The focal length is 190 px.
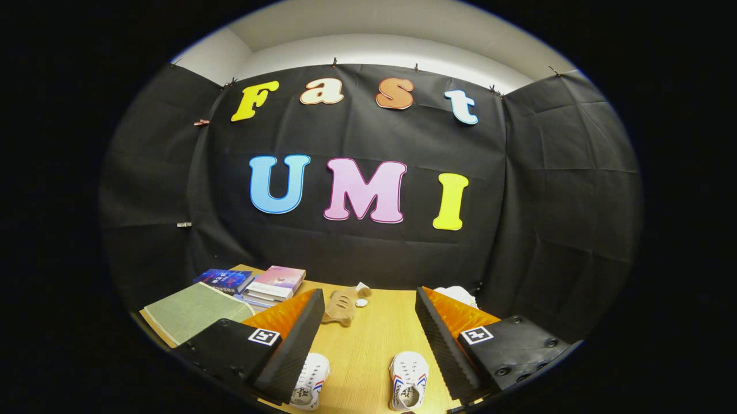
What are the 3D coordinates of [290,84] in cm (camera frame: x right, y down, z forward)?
(-51.4, -92.6, 81.3)

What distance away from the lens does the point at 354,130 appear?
0.85 meters

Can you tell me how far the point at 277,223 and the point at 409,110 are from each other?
962 millimetres

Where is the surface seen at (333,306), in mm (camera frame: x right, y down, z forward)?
(-125, 333, 524)

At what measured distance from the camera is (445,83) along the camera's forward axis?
2.805 feet

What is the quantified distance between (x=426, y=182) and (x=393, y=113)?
18.07 inches

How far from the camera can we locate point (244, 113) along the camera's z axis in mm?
810

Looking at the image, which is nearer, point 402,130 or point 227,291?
point 227,291

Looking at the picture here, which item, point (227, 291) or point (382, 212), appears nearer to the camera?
point (227, 291)

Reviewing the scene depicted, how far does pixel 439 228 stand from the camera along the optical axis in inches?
34.93

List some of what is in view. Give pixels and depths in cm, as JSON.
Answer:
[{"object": "plush toy", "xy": [342, 305], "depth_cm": 53.6}, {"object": "wooden table", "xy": [368, 339], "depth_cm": 43.0}]

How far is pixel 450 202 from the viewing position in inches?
34.82

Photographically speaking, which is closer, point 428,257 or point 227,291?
point 227,291

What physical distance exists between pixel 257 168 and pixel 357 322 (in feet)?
3.06

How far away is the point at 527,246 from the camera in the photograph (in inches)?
30.35

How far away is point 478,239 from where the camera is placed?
0.91 m

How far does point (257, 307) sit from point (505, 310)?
4.116 ft

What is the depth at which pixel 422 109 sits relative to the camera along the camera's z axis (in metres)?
0.86
